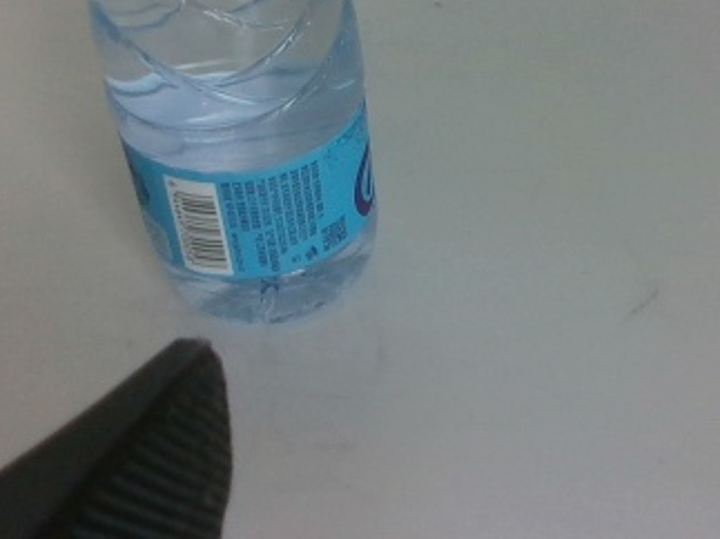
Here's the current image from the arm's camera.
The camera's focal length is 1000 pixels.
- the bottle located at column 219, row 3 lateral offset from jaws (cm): left 6
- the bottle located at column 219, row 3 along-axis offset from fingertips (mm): 120
